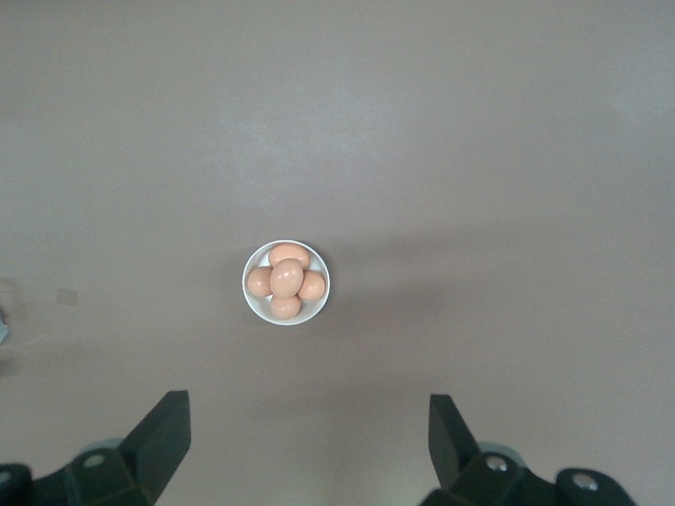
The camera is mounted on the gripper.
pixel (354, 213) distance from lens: 0.590 m
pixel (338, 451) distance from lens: 0.650 m
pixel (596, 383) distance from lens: 0.638 m
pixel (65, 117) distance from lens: 0.562 m
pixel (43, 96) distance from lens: 0.557 m
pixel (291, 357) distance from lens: 0.624 m
